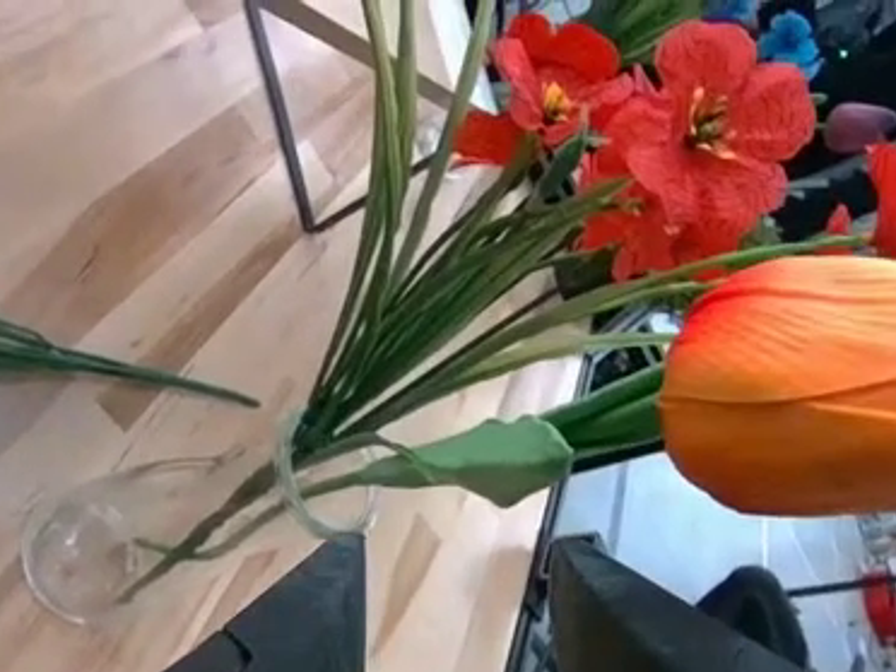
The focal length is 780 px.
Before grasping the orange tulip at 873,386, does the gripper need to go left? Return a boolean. False
